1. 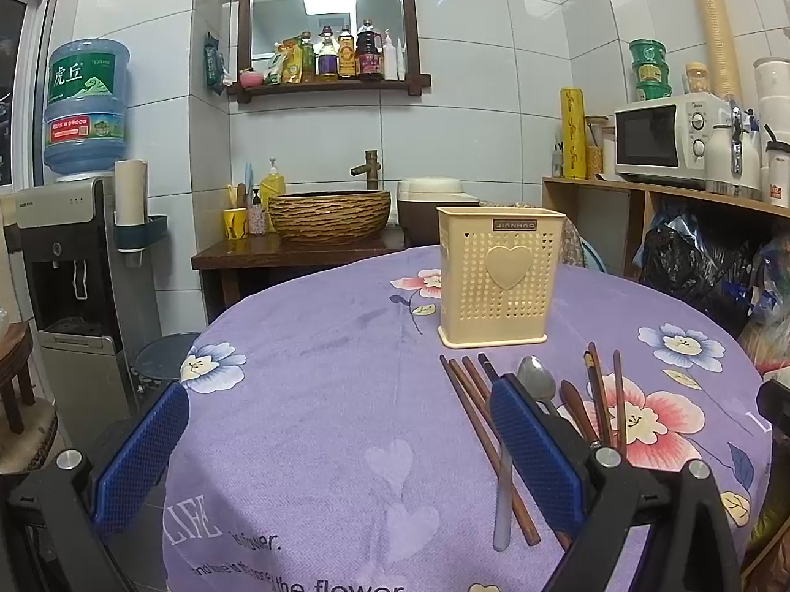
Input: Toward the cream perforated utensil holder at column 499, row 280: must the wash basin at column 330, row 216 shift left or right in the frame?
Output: right
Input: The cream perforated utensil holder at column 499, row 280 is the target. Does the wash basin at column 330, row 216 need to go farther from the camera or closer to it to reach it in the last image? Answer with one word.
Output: closer
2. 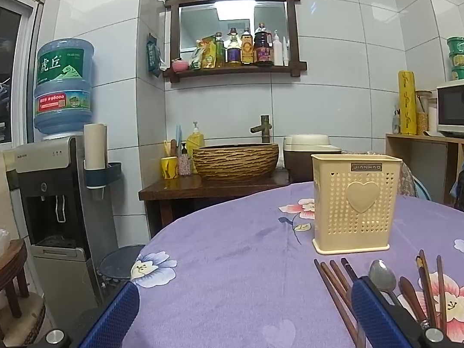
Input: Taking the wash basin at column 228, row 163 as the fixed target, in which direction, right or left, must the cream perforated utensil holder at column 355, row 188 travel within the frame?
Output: left
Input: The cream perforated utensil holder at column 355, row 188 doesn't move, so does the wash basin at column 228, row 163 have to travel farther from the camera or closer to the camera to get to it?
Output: closer
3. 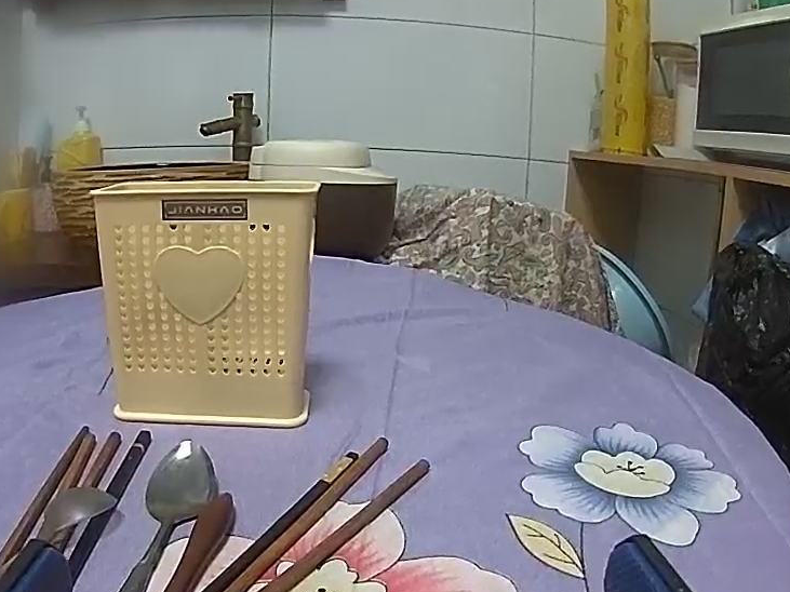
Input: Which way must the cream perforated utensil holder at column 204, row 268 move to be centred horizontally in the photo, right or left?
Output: right
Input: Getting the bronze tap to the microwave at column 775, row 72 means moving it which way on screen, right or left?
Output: right
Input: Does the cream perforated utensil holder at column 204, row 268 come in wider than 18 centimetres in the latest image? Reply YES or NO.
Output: NO
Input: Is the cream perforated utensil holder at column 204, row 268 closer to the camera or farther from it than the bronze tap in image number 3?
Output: closer
